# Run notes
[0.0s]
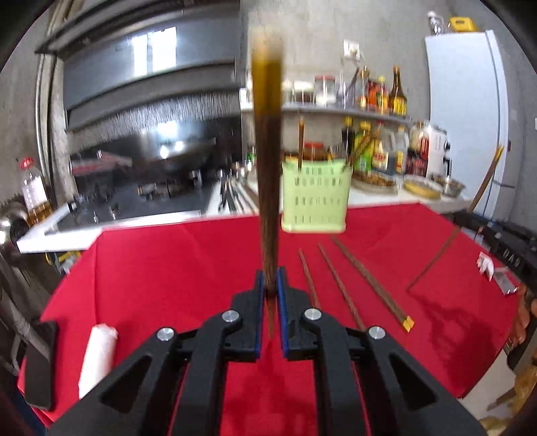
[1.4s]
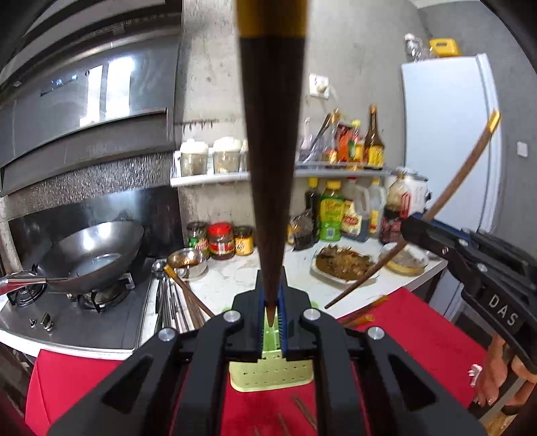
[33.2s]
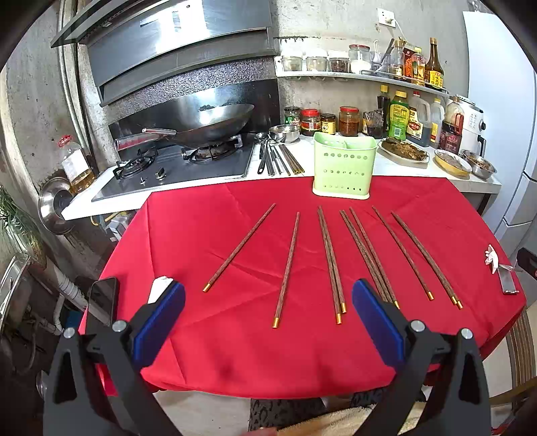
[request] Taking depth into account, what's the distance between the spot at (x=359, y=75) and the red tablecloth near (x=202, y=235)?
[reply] 775 millimeters.
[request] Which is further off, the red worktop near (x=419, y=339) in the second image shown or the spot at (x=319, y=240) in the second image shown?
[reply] The spot at (x=319, y=240) in the second image shown.
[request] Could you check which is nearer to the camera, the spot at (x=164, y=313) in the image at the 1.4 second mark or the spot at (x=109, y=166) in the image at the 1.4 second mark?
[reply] The spot at (x=164, y=313) in the image at the 1.4 second mark.
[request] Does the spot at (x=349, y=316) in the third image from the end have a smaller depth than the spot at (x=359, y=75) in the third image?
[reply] Yep.
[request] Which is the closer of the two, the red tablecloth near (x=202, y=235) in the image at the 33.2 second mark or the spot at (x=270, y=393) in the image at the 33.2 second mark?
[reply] The spot at (x=270, y=393) in the image at the 33.2 second mark.
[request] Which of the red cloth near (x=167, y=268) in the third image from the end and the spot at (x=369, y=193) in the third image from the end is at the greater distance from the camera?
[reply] The spot at (x=369, y=193) in the third image from the end.
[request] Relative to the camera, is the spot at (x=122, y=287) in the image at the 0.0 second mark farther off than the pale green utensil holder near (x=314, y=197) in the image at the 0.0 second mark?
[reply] Nope.
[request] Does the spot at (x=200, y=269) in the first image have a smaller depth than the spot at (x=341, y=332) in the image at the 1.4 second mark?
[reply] Nope.
